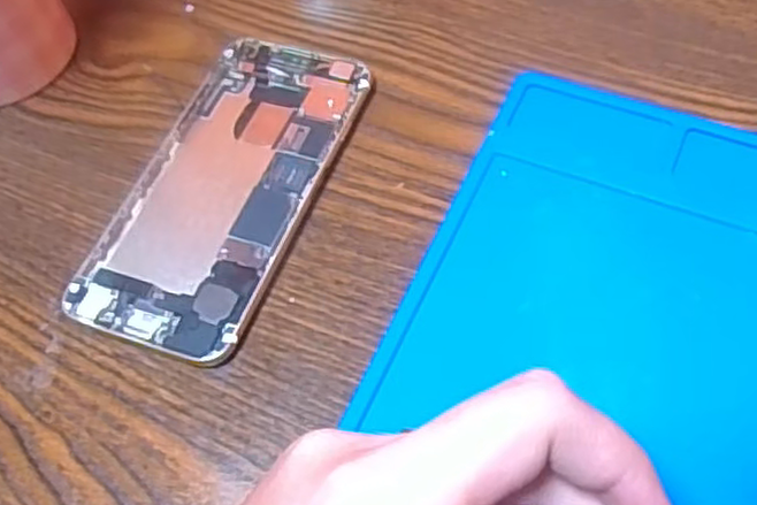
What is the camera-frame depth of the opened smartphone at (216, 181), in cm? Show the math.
Edge pixels: (294, 46), (139, 343)
Real span across the view ~ 12.7 cm
Span in the image = sqrt((294 - 139)**2 + (343 - 46)**2) = 335 px
Focal length ~ 790 px
Depth = focal length * real span / span in the image = 790 * 12.7 / 335 = 29.9 cm
